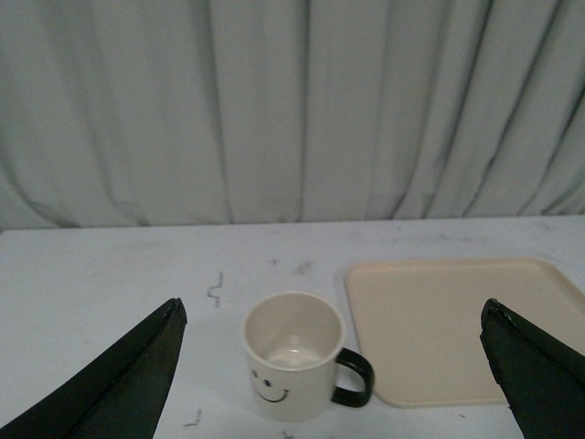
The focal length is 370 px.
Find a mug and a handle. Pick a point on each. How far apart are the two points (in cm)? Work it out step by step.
Mug: pixel (293, 329), depth ≈ 39.4 cm
Handle: pixel (350, 398), depth ≈ 33.7 cm
Gap in the image plane ≈ 7.1 cm
Depth gap = 39.4 − 33.7 = 5.7 cm
Straight-line distance = √(gap in the image plane² + depth gap²) = √(7.1² + 5.7²) = 9.1 cm
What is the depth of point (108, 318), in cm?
45.3
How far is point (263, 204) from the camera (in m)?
0.60
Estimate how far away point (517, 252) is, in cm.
55.7
